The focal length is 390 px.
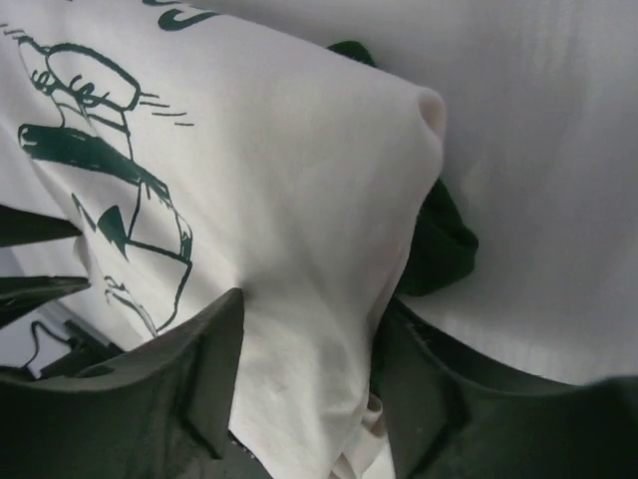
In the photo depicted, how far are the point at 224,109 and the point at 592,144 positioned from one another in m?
0.087

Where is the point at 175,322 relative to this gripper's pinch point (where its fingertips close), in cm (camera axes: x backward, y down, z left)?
(-1.8, 1.4, 5.8)

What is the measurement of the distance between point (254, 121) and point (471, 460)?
0.084 metres

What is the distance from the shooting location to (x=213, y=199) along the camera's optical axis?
118 millimetres

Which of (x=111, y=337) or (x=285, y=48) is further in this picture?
(x=111, y=337)

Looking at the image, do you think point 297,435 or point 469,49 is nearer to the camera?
point 469,49

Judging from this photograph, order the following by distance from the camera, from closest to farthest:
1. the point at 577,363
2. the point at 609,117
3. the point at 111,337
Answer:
the point at 609,117, the point at 577,363, the point at 111,337

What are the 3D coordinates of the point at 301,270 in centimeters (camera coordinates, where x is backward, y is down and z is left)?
(-11.3, 0.8, 0.5)

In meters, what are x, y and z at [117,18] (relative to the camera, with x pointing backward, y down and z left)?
(-0.116, -0.067, 0.061)

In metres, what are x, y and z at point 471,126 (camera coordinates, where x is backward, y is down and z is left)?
(-0.100, -0.030, -0.039)

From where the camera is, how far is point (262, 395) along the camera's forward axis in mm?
153

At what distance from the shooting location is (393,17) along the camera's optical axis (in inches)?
3.96

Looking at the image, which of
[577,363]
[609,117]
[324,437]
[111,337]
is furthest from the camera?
[111,337]

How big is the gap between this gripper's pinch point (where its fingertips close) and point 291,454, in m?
0.066

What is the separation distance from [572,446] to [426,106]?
0.216 ft

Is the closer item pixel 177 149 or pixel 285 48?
pixel 285 48

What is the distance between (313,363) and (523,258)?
0.231 ft

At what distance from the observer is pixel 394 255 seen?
0.099m

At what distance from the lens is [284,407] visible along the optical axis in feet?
0.480

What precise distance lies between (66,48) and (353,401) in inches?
6.13

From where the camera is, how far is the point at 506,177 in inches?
3.93

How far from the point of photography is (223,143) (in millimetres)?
105

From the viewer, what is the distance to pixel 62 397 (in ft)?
0.137

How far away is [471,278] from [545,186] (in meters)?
0.036

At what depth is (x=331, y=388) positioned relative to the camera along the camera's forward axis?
0.419 ft

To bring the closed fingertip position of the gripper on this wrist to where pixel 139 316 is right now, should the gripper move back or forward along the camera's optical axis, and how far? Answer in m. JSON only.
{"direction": "forward", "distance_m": 0.041}

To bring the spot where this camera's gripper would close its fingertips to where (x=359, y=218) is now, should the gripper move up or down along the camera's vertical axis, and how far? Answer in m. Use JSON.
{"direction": "up", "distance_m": 0.026}
